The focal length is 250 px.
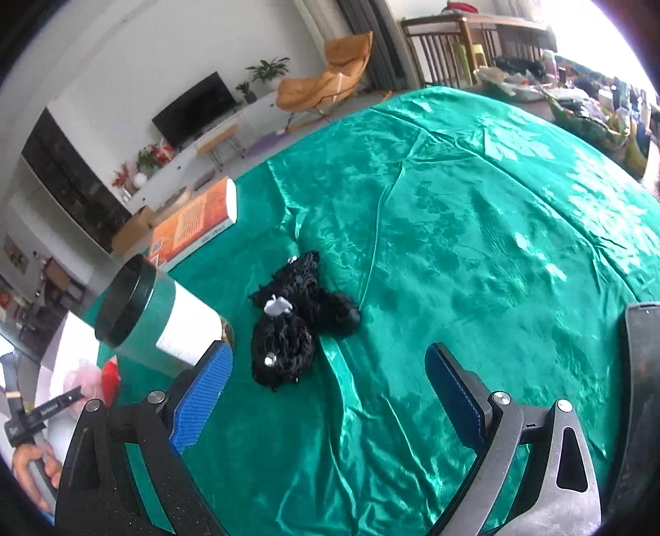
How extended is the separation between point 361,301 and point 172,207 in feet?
8.71

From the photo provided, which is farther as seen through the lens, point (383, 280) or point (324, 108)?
point (324, 108)

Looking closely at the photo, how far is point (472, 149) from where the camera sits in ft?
0.83

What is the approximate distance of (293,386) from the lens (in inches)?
7.04

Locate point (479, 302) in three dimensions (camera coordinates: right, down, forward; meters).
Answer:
(0.109, 0.022, 0.159)

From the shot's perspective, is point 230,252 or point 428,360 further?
point 230,252

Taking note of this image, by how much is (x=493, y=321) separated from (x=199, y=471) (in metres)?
0.27

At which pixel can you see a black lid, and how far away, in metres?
[125,301], 0.136 metres

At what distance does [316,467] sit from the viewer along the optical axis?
13.4 centimetres

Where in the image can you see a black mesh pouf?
(295, 330)

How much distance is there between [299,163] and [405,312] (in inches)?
12.56

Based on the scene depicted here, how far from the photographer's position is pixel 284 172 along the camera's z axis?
39.5 cm

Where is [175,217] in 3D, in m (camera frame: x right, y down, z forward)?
(-0.299, -0.110, 0.432)

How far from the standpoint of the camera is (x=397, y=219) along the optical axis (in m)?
0.24

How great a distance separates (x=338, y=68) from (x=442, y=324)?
2.14 meters

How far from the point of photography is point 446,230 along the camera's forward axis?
0.21m

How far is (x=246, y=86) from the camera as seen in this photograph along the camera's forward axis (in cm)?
201.0

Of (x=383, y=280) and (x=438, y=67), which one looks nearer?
(x=383, y=280)

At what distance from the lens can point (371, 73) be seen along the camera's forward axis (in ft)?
6.14
